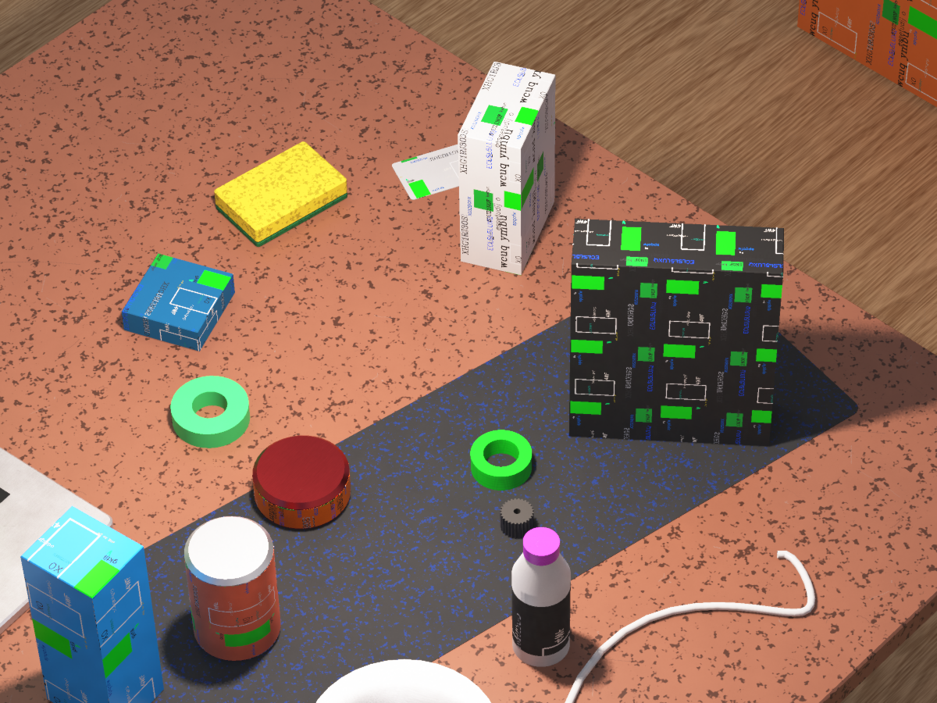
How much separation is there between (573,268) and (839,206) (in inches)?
53.65

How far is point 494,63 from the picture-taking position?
2.937 m

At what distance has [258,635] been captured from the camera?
2661 mm

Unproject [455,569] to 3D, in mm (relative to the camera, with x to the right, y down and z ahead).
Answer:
(-11, 188, 2745)

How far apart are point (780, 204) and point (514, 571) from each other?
4.827 feet

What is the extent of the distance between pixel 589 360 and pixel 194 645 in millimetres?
422

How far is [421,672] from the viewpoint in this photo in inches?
104.43

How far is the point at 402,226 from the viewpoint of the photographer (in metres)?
3.029

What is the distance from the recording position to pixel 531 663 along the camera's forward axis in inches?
105.22

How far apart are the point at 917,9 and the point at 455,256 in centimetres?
122.6

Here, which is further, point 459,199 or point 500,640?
point 459,199

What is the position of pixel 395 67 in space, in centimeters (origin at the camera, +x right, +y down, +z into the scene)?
(-7.3, -28.4, 318.0)

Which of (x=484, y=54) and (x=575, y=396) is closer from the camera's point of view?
(x=575, y=396)

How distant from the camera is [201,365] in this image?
9.550 ft

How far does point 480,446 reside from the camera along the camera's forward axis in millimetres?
2814

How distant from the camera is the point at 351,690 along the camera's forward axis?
8.670 ft
